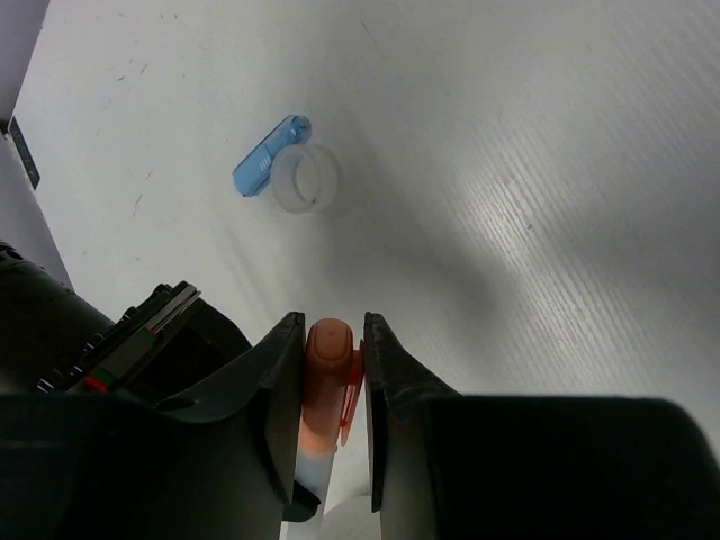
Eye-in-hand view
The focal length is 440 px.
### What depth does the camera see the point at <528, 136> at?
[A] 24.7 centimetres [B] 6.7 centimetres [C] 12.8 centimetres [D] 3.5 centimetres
A

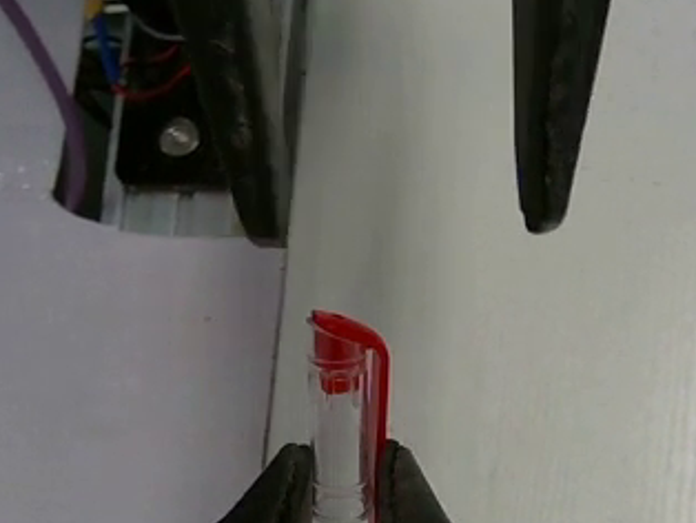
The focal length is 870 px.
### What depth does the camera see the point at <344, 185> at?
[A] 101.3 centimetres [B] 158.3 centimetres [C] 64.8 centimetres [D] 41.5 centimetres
D

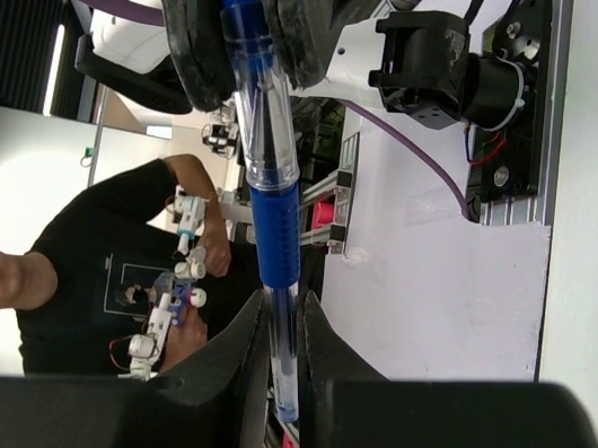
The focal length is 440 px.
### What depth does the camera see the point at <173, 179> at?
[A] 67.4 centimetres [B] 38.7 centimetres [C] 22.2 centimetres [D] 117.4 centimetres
D

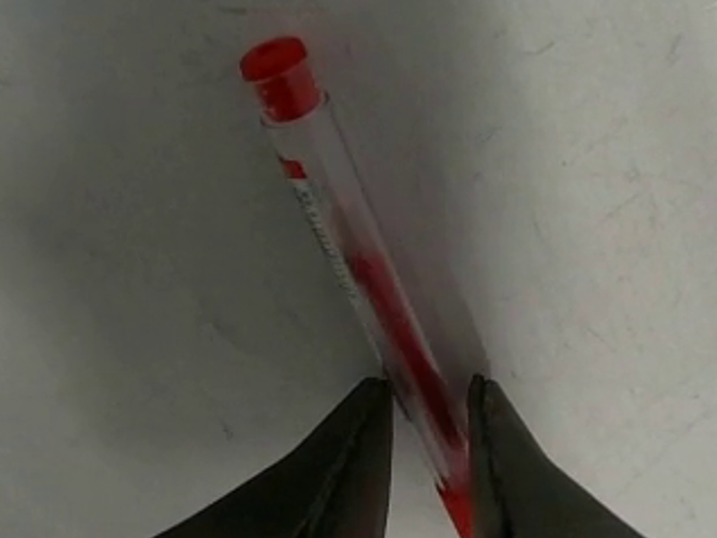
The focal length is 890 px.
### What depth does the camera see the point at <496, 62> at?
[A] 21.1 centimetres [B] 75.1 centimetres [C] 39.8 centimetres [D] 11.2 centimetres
D

